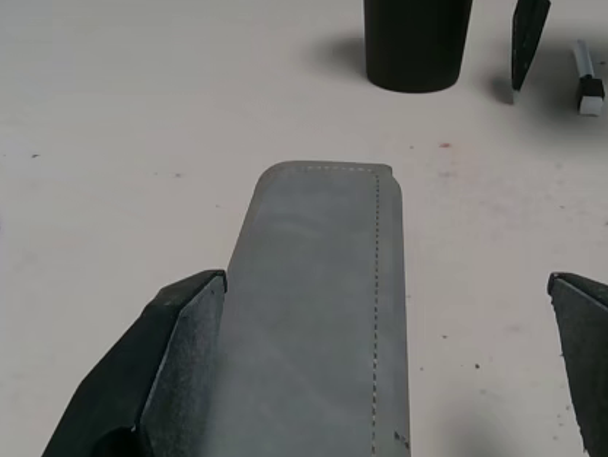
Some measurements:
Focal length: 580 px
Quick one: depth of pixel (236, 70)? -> 38.7 centimetres.
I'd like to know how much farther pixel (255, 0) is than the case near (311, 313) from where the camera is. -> 36.6 centimetres.
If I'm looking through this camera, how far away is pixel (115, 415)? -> 7.8 centimetres.
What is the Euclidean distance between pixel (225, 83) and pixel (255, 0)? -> 19.7 centimetres.
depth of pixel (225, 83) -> 36.9 centimetres.
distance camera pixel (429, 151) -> 28.6 centimetres.
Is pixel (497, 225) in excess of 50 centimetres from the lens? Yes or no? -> No.
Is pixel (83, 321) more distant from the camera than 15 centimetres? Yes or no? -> Yes.
